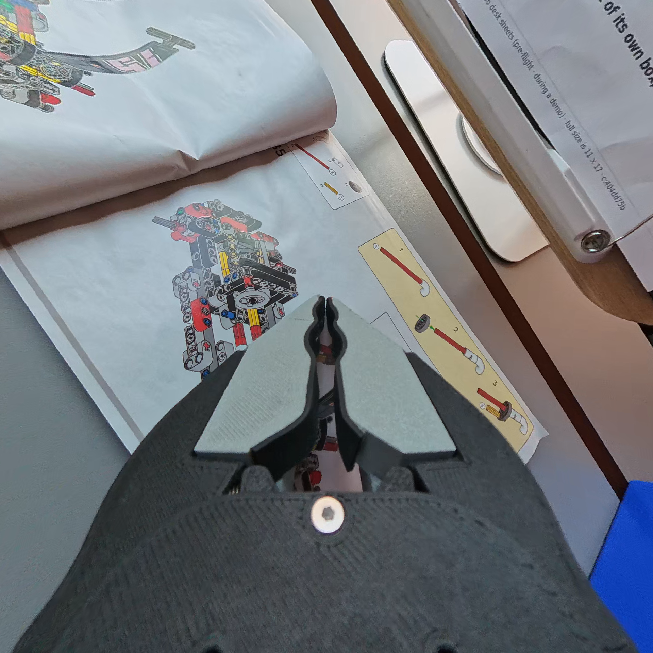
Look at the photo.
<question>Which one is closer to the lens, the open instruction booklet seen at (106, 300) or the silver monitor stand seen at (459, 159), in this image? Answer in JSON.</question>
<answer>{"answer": "open instruction booklet"}</answer>
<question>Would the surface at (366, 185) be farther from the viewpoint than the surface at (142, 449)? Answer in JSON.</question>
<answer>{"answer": true}</answer>
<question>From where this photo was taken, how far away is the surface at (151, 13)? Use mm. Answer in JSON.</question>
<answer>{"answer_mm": 146}</answer>
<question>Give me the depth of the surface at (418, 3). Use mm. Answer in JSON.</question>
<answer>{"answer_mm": 145}</answer>
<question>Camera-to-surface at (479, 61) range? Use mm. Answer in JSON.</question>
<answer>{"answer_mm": 140}</answer>
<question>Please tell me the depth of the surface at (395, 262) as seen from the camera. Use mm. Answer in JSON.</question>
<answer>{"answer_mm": 184}</answer>
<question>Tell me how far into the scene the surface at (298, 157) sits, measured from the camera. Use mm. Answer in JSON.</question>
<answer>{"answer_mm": 176}</answer>
